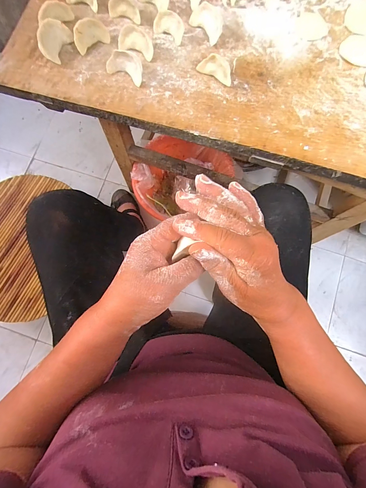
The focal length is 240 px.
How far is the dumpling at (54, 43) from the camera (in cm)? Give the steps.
Opposite edges: (62, 22), (44, 56)
Physical size ≈ 6.2 cm
Size in pixels = √((62 - 44)² + (56 - 22)²) = 38 px
Distance from the camera = focal length · physical size / size in pixels = 240 · 6.2 / 38 = 39.2 cm
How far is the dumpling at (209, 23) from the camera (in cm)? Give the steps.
Opposite edges: (195, 7), (221, 34)
Physical size ≈ 6.2 cm
Size in pixels = √((221 - 195)² + (34 - 7)²) = 37 px
Distance from the camera = focal length · physical size / size in pixels = 240 · 6.2 / 37 = 40.2 cm
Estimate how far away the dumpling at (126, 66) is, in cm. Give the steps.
Opposite edges: (106, 62), (142, 78)
Physical size ≈ 6.2 cm
Size in pixels = √((142 - 106)² + (78 - 62)²) = 39 px
Distance from the camera = focal length · physical size / size in pixels = 240 · 6.2 / 39 = 38.2 cm
